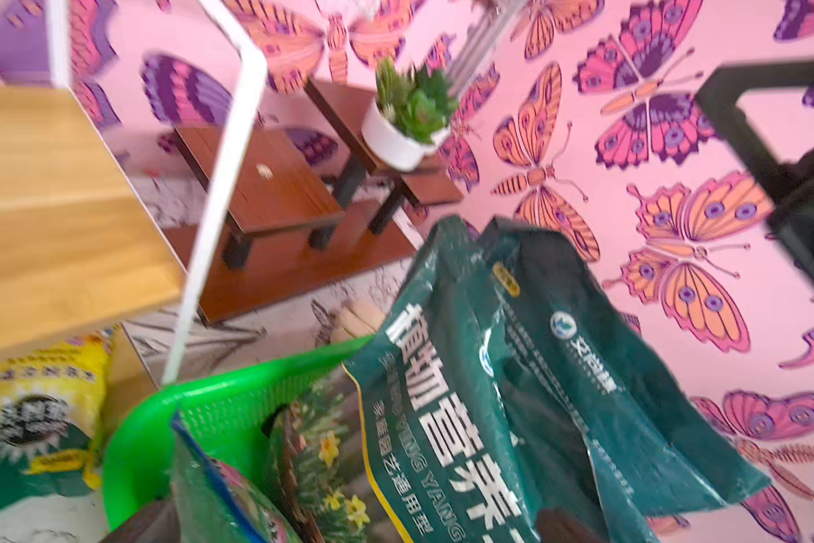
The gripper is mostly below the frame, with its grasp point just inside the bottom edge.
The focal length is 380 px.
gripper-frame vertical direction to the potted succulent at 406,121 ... up
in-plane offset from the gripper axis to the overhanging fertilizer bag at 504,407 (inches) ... 3.7 to the right / 3.0 down
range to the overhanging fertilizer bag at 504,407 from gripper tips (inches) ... 7.0
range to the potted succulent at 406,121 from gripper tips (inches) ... 14.8
